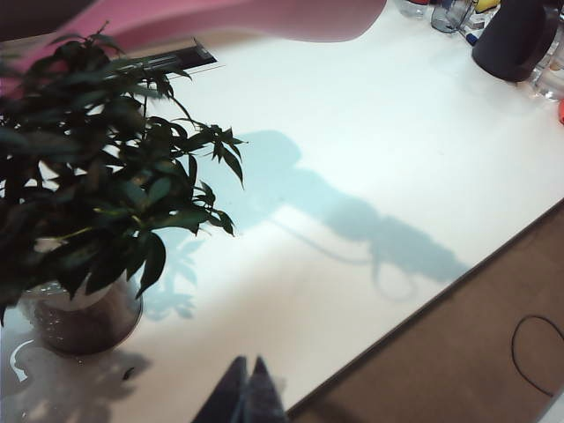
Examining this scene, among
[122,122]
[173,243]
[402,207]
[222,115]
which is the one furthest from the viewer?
[222,115]

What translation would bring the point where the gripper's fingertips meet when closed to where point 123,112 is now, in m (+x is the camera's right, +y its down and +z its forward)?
(-0.095, -0.101, 0.158)

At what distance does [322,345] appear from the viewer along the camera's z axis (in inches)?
17.73

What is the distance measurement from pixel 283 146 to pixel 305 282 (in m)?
0.250

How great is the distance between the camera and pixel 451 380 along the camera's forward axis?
1.233 metres

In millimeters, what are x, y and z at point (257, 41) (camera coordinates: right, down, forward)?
(-67, -361, 848)

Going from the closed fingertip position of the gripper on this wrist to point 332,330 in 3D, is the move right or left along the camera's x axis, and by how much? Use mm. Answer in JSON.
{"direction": "right", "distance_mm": 59}

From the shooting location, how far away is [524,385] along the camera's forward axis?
1.256 m

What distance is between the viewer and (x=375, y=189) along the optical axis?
61.7 cm

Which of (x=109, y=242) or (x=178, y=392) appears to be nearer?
(x=109, y=242)

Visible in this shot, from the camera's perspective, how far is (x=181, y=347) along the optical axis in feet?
1.408

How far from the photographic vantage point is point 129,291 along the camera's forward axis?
1.334ft

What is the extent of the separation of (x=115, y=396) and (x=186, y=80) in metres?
0.537

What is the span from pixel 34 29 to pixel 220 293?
58.6 cm

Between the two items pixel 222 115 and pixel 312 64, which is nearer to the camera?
pixel 222 115

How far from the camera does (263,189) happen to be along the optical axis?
58.6 cm

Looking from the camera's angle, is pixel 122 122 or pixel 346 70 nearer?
pixel 122 122

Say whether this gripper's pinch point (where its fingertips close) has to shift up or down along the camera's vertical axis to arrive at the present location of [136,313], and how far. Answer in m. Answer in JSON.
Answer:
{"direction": "down", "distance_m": 0.071}

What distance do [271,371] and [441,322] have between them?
109.1cm

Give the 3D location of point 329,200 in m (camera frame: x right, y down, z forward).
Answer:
(0.059, -0.018, 0.589)

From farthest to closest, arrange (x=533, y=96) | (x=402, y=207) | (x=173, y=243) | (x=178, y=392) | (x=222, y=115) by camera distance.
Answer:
(x=533, y=96), (x=222, y=115), (x=402, y=207), (x=173, y=243), (x=178, y=392)

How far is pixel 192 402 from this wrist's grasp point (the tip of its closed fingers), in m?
0.348

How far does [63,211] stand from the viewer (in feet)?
0.834

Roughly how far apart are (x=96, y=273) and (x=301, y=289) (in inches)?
10.62

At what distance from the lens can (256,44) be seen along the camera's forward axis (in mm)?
839

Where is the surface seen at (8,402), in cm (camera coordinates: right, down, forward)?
(-26.5, 17.9, 37.4)

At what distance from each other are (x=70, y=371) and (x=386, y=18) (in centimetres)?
99.4
